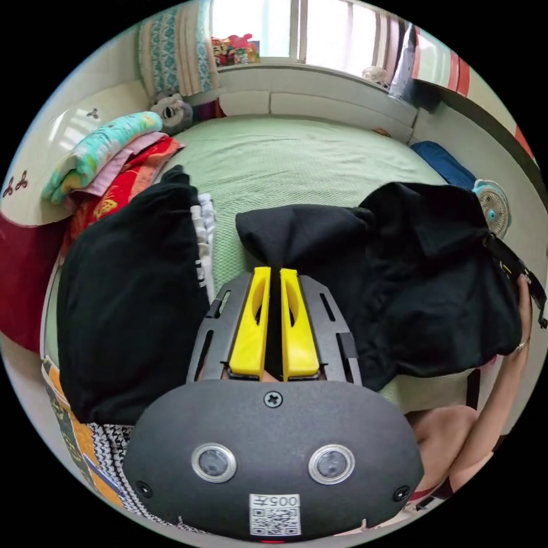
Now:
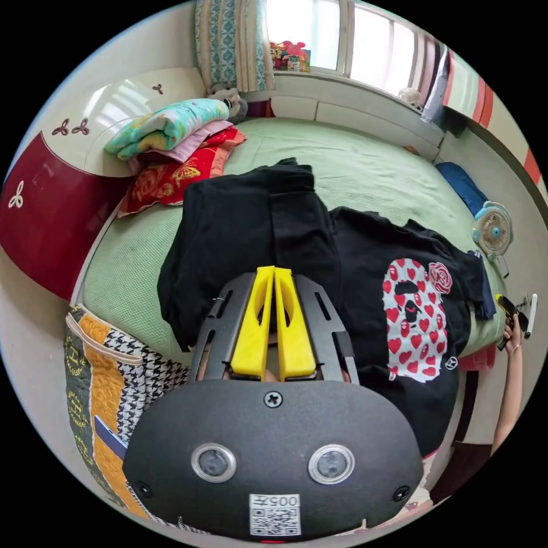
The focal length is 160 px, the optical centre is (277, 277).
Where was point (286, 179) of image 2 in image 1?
[148, 208]
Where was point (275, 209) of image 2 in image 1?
[135, 262]
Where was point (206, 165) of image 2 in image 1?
[125, 192]
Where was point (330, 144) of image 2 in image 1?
[282, 135]
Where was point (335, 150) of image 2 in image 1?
[286, 141]
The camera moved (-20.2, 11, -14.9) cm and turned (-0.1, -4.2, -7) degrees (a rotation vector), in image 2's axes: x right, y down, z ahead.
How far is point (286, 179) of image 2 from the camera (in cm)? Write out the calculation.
Same point in image 1: (148, 208)
Lens distortion: too large to triangulate
Depth ≈ 35.9 cm
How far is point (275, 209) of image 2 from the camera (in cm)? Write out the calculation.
Same point in image 1: (135, 262)
Lens distortion: too large to triangulate
Depth ≈ 36.0 cm
